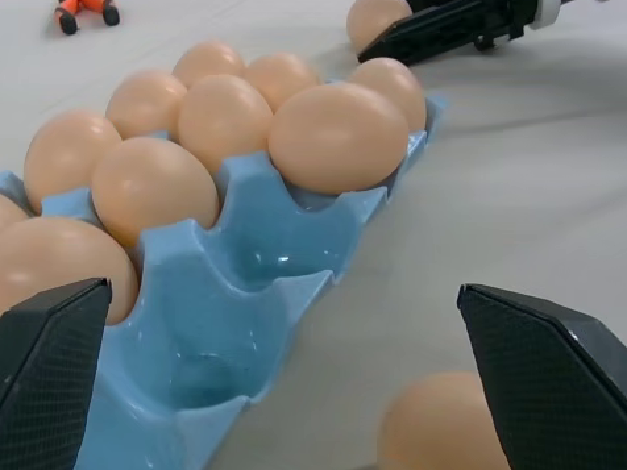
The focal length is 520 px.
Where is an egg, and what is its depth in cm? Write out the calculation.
Location: (339, 138)
Endpoints: (270, 149), (407, 126)
Apparent size = √((407 − 270)² + (149 − 126)²) = 139 px
Real size ≈ 4.9 cm
Depth = focal length × real size / apparent size = 520 × 4.9 / 139 = 18.3 cm
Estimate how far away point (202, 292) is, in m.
0.153
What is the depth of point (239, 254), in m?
0.179
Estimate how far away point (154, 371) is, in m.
0.146
